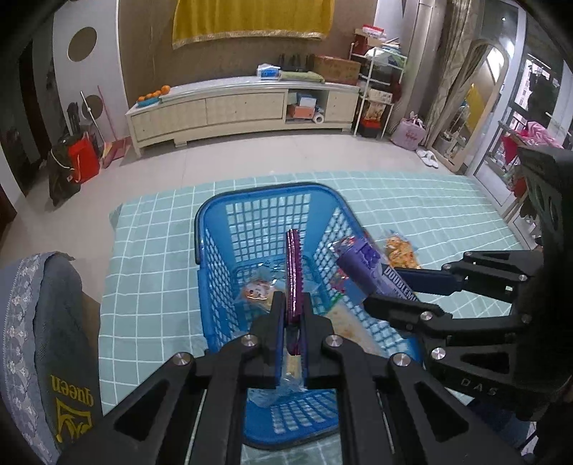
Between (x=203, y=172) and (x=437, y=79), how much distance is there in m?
2.10

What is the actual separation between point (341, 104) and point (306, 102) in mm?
278

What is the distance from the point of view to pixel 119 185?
110.4 cm

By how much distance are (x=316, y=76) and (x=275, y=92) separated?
1.068 ft

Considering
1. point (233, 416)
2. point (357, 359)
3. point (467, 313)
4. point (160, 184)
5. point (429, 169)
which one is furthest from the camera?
point (429, 169)

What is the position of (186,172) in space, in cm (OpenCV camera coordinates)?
(-62.1, -40.8, 117.9)

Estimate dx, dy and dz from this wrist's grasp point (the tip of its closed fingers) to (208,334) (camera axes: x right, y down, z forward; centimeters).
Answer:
(-6.3, 3.9, 2.3)

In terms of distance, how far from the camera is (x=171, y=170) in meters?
1.20

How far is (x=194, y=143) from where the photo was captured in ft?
4.61

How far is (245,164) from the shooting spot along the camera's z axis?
123.6cm

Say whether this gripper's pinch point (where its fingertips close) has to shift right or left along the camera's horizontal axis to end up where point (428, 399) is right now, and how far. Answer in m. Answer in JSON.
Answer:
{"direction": "right", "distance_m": 0.045}

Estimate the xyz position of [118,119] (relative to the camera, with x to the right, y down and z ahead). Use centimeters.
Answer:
(-140.9, -100.1, 119.5)

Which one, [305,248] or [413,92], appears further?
[413,92]

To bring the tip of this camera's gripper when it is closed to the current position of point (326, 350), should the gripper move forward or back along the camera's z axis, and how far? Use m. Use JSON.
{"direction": "back", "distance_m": 0.055}

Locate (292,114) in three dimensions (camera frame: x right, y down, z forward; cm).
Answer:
(2.6, -91.8, 141.8)

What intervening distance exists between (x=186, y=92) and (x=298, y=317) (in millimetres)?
1499

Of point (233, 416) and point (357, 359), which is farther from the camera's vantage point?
point (357, 359)

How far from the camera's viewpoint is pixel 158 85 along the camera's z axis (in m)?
1.14

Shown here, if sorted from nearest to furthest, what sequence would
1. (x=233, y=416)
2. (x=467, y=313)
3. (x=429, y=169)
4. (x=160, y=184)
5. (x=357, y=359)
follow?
(x=233, y=416), (x=357, y=359), (x=467, y=313), (x=160, y=184), (x=429, y=169)

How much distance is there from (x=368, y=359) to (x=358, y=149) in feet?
5.36

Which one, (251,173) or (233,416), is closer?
(233,416)

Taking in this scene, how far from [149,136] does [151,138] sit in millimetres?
22

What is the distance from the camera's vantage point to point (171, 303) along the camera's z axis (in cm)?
28.3

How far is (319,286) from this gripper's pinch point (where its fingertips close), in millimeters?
193

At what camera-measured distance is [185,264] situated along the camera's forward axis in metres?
0.33

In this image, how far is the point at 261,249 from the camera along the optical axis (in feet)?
1.05

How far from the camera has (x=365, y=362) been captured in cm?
6.5
